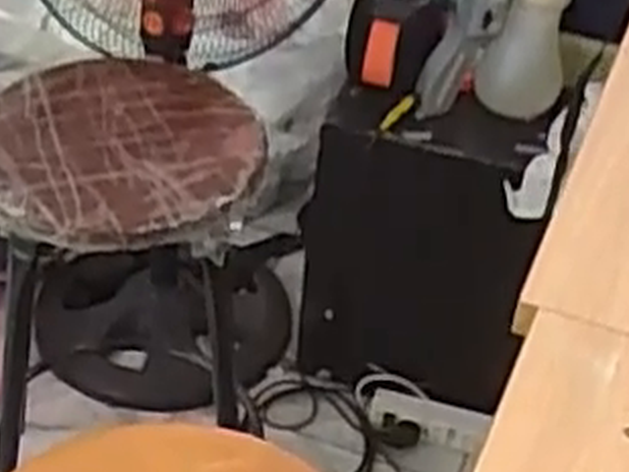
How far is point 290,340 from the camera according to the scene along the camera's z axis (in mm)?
1675

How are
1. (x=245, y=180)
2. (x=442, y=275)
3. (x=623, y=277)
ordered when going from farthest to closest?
(x=442, y=275), (x=245, y=180), (x=623, y=277)

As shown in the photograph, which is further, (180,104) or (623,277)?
(180,104)

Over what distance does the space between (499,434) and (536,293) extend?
0.376 ft

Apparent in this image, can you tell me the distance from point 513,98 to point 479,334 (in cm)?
30.9

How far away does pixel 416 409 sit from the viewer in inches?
65.57

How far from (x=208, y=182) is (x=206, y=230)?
45 millimetres

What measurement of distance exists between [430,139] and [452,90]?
80 millimetres

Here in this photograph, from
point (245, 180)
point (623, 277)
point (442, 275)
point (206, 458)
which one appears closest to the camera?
point (623, 277)

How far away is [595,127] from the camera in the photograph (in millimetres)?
870

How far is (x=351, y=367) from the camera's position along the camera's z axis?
170.5cm

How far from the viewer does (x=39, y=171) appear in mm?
1125

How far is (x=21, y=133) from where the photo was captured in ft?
3.786

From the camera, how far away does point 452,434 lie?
165.7cm

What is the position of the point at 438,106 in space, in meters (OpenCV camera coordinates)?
(0.153, -0.159, 1.516)

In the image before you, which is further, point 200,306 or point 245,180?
point 200,306

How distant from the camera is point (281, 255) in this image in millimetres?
1921

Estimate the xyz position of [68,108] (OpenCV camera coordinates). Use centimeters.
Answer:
(-24.7, -12.8, 122.1)

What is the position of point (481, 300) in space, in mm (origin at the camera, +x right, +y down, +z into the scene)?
(215, 83, 1576)

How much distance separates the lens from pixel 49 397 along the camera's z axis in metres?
1.655

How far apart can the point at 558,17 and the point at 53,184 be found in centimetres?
66.4

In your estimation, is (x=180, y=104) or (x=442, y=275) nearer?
(x=180, y=104)

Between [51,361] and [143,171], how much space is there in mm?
600
